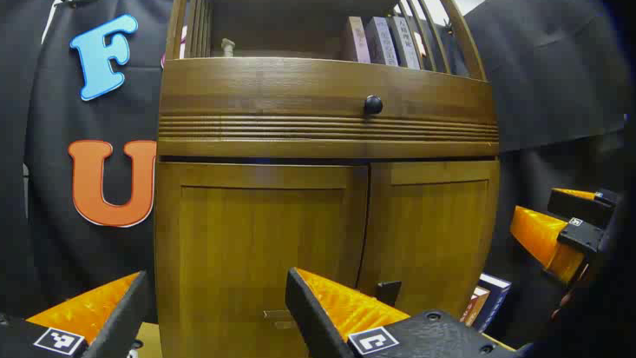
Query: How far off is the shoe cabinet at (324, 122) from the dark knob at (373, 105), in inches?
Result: That's roughly 3.0 inches.
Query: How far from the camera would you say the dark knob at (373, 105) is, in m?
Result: The dark knob at (373, 105) sits about 0.345 meters away.
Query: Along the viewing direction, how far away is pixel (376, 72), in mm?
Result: It's 353 millimeters away.
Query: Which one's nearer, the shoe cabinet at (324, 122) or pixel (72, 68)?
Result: Closer: the shoe cabinet at (324, 122)
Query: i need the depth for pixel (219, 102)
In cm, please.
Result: 28.8 centimeters.
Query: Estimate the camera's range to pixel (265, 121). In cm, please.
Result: Close to 30.5 centimeters.
